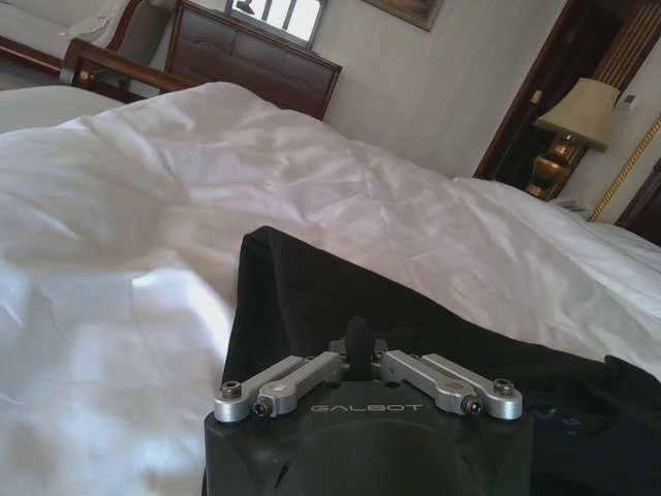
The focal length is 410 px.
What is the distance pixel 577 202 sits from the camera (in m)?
2.32

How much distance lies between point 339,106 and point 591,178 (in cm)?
199.2

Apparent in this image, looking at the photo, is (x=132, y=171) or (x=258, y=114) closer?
(x=132, y=171)

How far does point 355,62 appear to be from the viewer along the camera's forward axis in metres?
3.34

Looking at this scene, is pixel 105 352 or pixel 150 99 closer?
pixel 105 352

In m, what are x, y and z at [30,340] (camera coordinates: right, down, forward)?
(-0.164, 0.047, 0.219)

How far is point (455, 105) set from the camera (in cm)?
356.9

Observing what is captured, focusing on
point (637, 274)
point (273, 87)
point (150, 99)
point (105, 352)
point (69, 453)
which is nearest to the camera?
point (69, 453)

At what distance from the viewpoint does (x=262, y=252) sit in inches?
14.98

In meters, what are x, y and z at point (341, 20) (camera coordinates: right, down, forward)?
(0.074, -1.848, 3.198)

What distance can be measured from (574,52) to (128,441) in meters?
4.08

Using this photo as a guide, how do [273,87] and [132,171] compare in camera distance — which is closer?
[132,171]

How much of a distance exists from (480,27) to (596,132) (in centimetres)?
158.4

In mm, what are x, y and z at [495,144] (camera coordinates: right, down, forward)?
(1462, -986, 3637)

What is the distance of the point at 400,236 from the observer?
26.03 inches

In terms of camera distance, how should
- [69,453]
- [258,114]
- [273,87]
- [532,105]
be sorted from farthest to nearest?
[532,105] → [273,87] → [258,114] → [69,453]

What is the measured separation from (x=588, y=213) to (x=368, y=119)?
1.96m

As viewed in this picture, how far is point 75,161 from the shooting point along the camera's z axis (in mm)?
349

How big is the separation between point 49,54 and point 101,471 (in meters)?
3.08

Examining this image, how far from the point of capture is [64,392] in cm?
21.8

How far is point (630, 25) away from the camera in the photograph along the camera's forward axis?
2537 mm

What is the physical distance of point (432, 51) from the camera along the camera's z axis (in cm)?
335.9

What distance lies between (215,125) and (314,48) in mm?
2789
